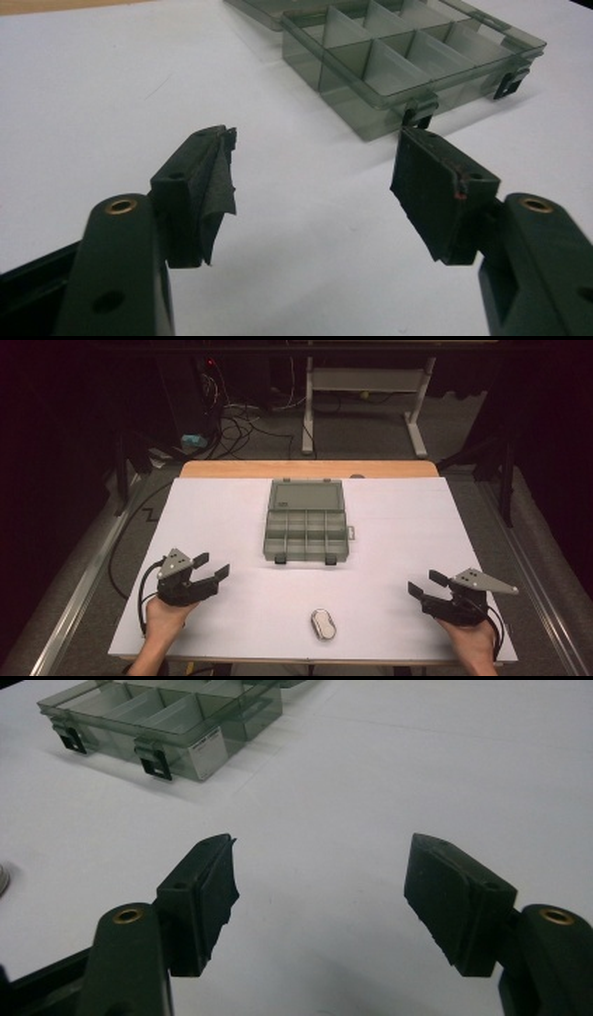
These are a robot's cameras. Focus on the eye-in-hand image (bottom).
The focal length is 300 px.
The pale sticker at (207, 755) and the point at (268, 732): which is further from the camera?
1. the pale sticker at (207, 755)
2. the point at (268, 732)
2
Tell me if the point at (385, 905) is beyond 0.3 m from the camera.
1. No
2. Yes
1
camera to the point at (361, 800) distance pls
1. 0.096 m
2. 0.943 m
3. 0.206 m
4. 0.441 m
3
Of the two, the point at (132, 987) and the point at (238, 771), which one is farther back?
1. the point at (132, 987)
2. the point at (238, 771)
2
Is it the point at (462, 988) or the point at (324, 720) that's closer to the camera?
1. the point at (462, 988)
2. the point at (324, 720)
1
